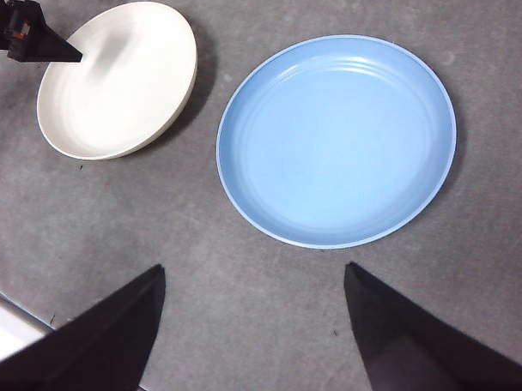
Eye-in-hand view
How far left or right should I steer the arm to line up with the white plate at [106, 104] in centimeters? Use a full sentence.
Measured sideways from the fingers, the position of the white plate at [106, 104] is 16.9 centimeters to the left.
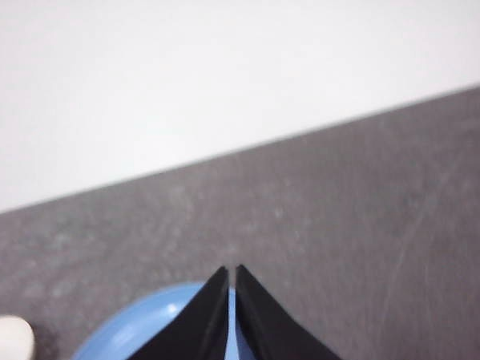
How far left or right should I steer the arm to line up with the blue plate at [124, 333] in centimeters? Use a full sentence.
Measured sideways from the fingers, the position of the blue plate at [124, 333] is 10.9 centimeters to the left.
